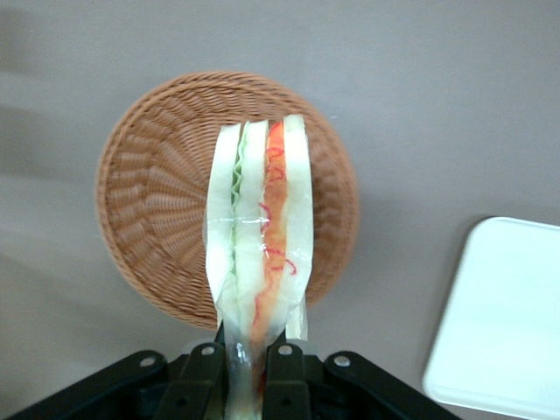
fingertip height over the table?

About 26.7 cm

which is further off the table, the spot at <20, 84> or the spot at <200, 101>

The spot at <200, 101>

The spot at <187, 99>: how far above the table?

About 4.1 cm

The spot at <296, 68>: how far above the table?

About 0.0 cm

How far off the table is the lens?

About 41.2 cm

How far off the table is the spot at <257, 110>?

About 2.2 cm

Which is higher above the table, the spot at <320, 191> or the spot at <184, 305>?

The spot at <184, 305>

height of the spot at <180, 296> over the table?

About 3.7 cm

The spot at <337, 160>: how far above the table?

About 5.8 cm

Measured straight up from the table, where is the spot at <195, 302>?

About 3.8 cm

